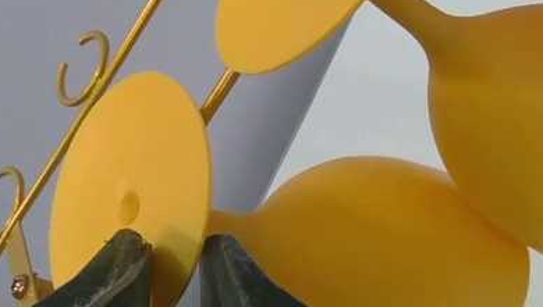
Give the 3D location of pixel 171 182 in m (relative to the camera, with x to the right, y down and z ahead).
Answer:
(-0.025, 0.007, 0.146)

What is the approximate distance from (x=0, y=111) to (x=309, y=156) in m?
0.32

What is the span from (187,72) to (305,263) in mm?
521

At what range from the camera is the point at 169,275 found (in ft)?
0.45

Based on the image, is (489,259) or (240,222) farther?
(489,259)

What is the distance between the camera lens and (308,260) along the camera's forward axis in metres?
0.17

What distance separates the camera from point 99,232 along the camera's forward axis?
160mm

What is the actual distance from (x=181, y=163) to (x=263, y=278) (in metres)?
0.05

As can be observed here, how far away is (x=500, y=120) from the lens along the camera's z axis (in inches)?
6.91

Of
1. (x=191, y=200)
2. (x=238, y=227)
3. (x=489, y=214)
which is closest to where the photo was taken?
(x=191, y=200)

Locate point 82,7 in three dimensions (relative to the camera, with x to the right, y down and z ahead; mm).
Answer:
(-187, -145, 579)

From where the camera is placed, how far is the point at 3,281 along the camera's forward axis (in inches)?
23.01

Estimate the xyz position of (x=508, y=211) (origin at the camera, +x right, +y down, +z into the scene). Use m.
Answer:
(0.068, 0.017, 0.184)

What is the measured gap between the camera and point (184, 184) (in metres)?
0.14

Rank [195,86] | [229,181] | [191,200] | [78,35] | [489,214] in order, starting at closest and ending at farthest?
[191,200]
[489,214]
[78,35]
[195,86]
[229,181]

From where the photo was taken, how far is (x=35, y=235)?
0.59 m

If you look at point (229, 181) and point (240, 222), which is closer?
point (240, 222)

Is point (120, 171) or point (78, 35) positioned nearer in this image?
point (120, 171)

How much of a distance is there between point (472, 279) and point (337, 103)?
1.581ft

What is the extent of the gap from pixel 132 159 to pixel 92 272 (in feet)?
0.19

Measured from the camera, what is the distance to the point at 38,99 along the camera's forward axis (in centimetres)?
57.1

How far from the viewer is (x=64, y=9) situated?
56.9 cm

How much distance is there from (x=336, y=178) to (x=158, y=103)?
6.1cm
